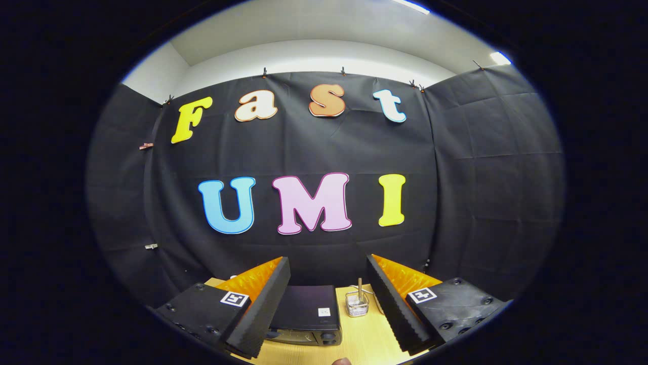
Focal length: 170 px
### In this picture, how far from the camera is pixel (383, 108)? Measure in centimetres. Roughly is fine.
about 77 centimeters

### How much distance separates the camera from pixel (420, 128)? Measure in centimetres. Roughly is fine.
about 82 centimeters

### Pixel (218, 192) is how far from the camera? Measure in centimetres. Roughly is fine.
about 69 centimeters

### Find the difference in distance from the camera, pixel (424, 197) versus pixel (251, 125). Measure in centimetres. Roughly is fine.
about 14 centimeters

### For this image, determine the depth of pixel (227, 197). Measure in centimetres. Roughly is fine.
about 71 centimeters

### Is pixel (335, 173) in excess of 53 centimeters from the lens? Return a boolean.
true

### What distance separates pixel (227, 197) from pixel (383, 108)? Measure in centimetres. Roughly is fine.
about 97 centimeters

